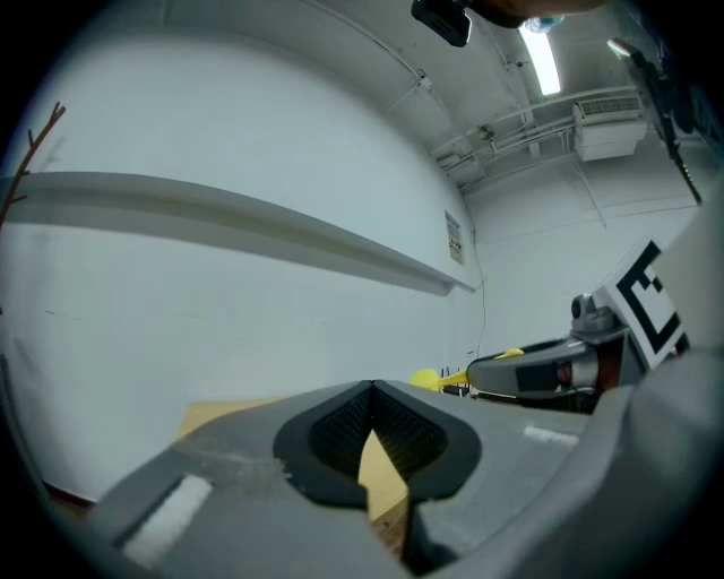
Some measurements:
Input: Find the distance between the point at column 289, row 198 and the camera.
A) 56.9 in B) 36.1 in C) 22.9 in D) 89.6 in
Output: C
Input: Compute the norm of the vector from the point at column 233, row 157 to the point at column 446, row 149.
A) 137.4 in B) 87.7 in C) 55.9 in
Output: B
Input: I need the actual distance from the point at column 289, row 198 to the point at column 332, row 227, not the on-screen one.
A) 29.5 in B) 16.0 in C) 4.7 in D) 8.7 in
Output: D
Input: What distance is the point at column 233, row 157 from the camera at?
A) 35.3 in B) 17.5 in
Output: B
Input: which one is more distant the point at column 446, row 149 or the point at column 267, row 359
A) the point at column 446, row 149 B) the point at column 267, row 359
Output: A
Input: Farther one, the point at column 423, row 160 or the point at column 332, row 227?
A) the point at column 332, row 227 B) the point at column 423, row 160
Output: B
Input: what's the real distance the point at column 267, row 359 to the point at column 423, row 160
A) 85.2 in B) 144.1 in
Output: A
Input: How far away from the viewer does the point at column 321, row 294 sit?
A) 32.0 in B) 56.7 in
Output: A
